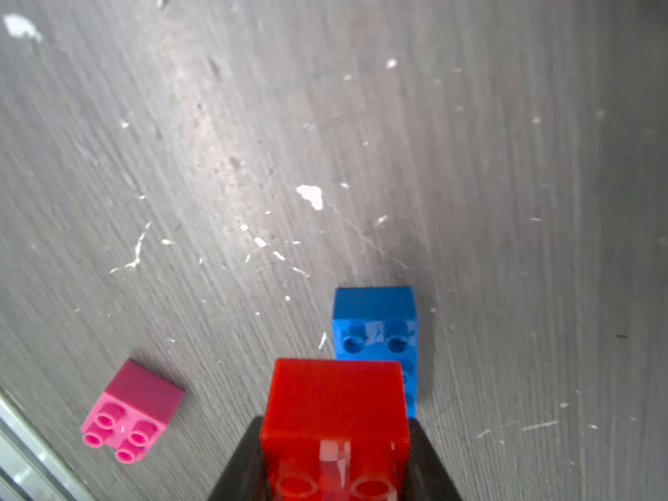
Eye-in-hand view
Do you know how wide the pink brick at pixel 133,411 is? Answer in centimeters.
Approx. 3.1 centimeters.
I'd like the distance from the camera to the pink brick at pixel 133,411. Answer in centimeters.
Approx. 16.2 centimeters.
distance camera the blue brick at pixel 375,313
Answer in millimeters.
Approx. 133 millimeters.
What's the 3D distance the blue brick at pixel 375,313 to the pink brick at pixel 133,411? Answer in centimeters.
Approx. 12.0 centimeters.
